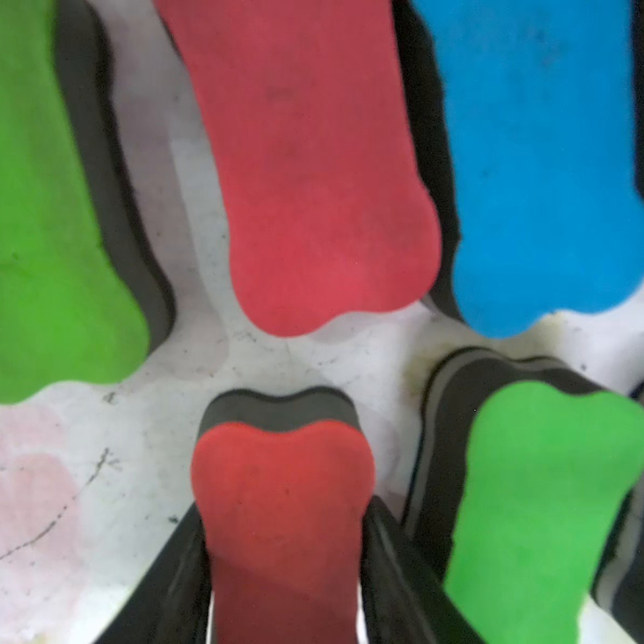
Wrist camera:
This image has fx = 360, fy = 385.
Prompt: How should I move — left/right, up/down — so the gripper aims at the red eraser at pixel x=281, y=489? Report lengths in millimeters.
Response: 1 mm to the left, 26 mm up.

